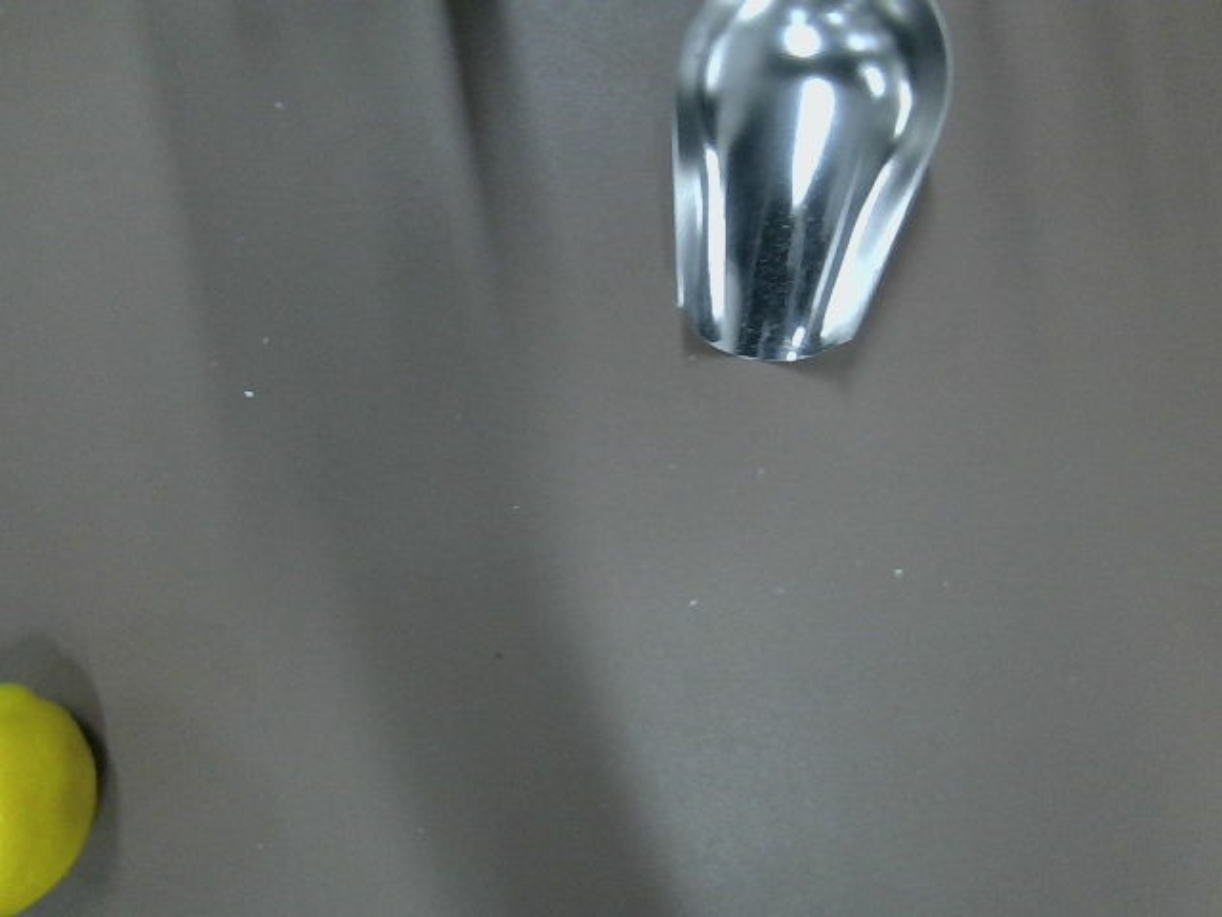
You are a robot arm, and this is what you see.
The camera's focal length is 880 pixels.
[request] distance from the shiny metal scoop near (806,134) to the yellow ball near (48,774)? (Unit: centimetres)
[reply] 37 cm
